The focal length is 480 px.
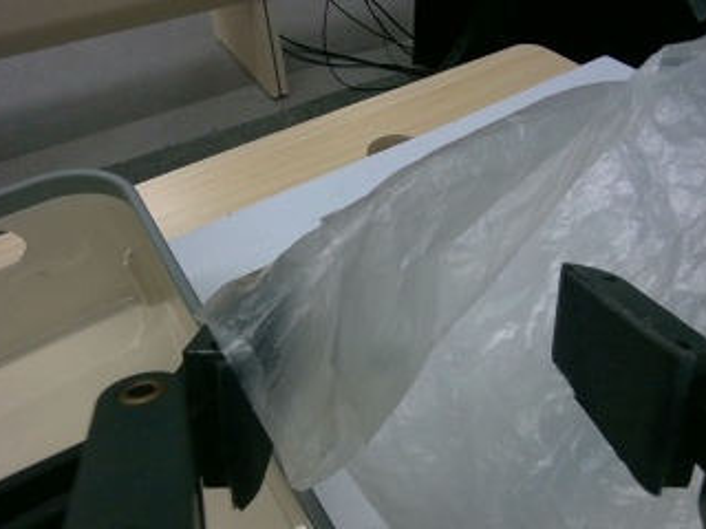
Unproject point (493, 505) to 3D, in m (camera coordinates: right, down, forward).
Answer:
(0.060, 0.103, 0.200)

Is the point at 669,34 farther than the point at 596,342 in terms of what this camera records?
Yes

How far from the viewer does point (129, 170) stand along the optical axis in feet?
4.94

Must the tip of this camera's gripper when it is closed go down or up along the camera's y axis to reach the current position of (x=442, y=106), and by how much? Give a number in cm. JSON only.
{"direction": "up", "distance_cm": 15.9}

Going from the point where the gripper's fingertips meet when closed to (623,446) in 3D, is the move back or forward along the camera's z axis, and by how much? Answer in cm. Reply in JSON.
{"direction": "back", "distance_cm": 3.5}

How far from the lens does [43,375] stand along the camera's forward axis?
25.8cm

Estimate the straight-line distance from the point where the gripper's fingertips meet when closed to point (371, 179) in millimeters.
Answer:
252

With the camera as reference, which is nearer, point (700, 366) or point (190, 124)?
point (700, 366)

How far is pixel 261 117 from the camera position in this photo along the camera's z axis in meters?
1.67

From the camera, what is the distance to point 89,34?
131.7cm

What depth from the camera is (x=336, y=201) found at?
0.34m

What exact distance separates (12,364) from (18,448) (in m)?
0.05

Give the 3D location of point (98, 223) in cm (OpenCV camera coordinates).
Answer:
(-12.5, -2.0, 24.6)

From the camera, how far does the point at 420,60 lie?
1490 mm

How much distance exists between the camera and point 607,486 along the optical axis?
0.20 metres

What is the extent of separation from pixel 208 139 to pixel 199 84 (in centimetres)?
36.5

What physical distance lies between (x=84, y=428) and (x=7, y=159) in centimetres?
166.6

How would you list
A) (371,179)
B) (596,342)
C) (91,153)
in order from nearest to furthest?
(596,342) → (371,179) → (91,153)

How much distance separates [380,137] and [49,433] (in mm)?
318

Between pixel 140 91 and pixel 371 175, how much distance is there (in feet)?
5.72

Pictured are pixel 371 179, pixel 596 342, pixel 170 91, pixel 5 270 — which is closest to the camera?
pixel 596 342

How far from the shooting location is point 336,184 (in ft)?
1.16

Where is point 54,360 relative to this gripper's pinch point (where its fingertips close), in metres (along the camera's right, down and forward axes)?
(-0.175, 0.043, 0.151)

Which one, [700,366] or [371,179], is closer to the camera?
[700,366]

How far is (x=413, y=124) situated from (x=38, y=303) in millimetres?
319

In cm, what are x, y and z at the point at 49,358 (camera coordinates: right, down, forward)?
(-16.0, 5.0, 26.4)

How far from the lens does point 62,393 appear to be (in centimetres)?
25.0
